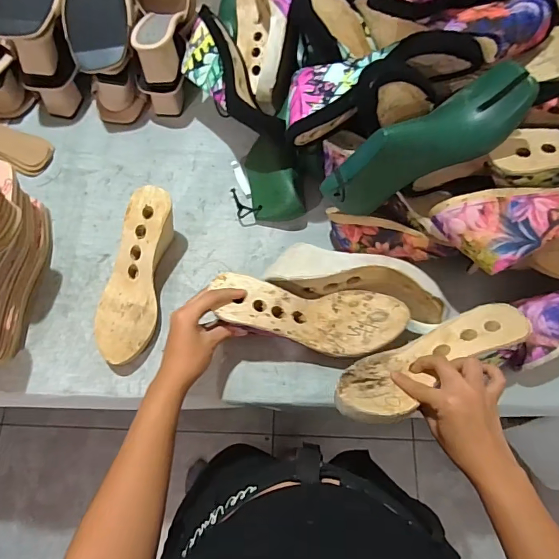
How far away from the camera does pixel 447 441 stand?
0.436 m

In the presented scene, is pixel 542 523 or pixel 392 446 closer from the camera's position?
pixel 542 523

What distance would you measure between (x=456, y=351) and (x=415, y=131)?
24.4 centimetres

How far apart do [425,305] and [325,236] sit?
0.178m

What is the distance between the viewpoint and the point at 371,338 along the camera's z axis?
0.538 metres

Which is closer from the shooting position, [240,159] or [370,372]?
[370,372]

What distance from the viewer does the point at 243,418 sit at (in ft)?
4.050

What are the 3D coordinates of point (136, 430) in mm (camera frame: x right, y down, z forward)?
(-143, 151, 418)

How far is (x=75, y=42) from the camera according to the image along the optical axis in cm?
68.7

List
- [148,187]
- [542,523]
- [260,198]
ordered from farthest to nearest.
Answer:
[260,198] → [148,187] → [542,523]

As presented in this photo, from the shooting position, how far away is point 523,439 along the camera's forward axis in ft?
3.188

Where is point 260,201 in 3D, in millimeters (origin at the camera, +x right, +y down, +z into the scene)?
(-29, -112, 624)

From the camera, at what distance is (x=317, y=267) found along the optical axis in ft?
1.791

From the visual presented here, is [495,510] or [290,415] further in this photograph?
[290,415]

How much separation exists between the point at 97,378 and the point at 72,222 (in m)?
0.245

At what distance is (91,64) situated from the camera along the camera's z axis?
1.959 ft

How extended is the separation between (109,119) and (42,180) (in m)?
0.148

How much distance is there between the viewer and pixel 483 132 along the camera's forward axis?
458 mm

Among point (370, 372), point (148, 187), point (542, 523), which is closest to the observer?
point (542, 523)

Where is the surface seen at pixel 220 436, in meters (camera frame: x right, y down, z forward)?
(-0.170, 0.454, 1.218)

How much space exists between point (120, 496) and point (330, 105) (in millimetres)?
462

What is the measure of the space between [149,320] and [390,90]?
40.1cm

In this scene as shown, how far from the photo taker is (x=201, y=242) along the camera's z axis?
630 mm
